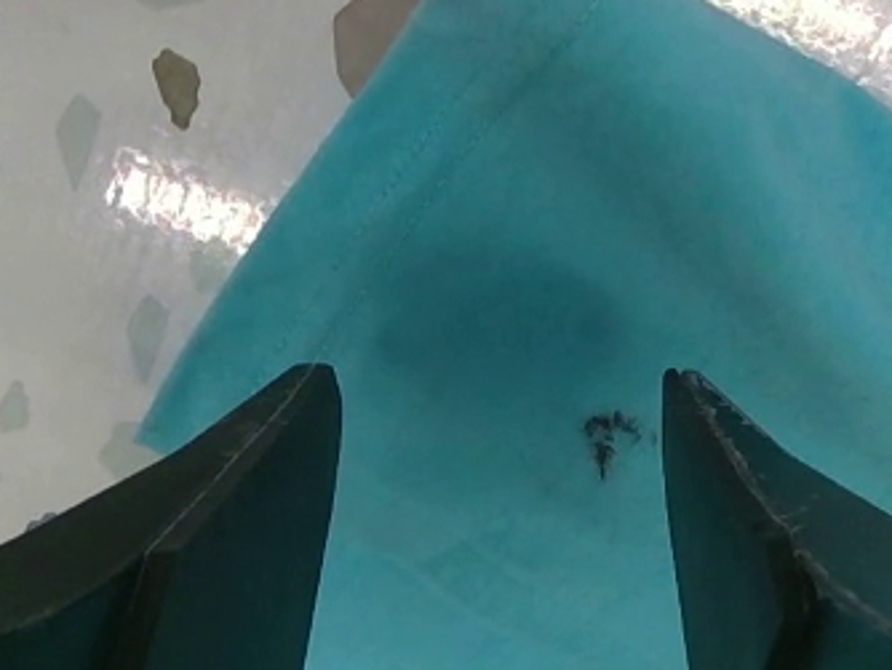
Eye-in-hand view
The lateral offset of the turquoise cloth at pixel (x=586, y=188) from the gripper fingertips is 1.4 centimetres to the right.
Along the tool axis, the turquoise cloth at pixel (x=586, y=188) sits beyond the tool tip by 3.4 centimetres.
